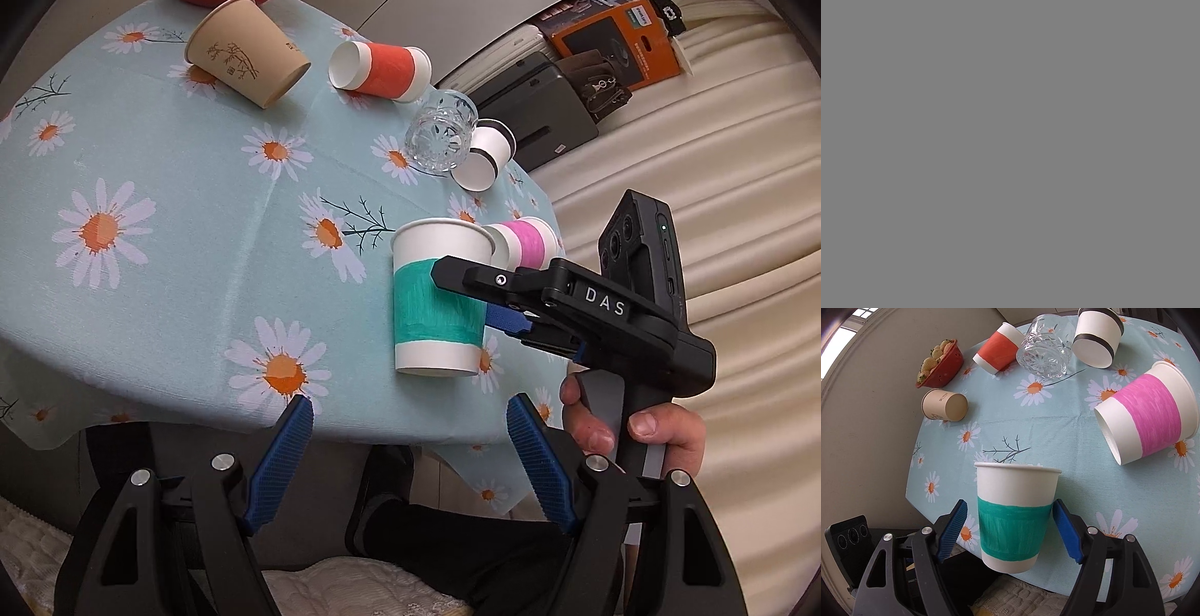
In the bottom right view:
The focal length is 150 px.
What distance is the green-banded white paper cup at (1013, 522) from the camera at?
Depth: 3.7 in.
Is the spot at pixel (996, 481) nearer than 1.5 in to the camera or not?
No
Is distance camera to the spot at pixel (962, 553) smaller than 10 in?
No
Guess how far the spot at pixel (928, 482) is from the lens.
Maybe 11.2 in.
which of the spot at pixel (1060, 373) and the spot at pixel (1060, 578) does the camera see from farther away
Probably the spot at pixel (1060, 373).
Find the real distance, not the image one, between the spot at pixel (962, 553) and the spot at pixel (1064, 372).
Close to 19.2 in.
